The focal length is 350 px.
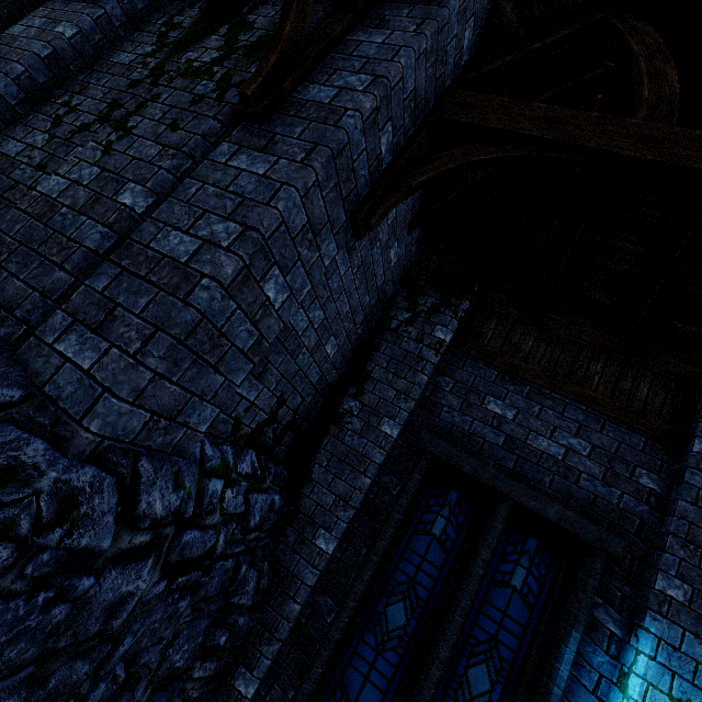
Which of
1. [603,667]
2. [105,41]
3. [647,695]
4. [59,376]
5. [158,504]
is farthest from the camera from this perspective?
[105,41]

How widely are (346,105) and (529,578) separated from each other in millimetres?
5044

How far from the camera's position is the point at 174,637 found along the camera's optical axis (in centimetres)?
284

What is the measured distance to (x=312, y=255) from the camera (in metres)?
2.52

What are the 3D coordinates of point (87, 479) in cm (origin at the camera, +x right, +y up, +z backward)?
(-121, -59, -161)

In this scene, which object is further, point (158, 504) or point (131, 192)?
point (131, 192)

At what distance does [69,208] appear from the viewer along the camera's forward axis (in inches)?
93.0

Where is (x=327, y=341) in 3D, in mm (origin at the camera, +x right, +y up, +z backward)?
(-273, 108, -4066)

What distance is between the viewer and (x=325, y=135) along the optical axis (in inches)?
88.7

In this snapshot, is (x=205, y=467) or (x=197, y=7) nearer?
(x=205, y=467)

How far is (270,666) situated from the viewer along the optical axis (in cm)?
372

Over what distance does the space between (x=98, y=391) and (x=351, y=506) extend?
313 centimetres

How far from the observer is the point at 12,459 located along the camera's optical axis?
1492 mm

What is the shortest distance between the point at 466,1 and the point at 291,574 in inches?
222

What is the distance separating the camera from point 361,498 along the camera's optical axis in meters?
4.14

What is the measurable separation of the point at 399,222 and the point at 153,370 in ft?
11.5

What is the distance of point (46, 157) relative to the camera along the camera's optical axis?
3.24m

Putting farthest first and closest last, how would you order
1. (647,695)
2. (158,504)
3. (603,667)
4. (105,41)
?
1. (105,41)
2. (603,667)
3. (647,695)
4. (158,504)

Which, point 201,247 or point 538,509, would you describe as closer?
point 201,247

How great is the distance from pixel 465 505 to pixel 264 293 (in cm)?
379

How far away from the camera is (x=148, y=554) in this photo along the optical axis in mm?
2004

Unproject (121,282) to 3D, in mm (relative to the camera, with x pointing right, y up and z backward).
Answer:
(-1301, 388, -1987)

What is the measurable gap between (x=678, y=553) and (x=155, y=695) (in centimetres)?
494
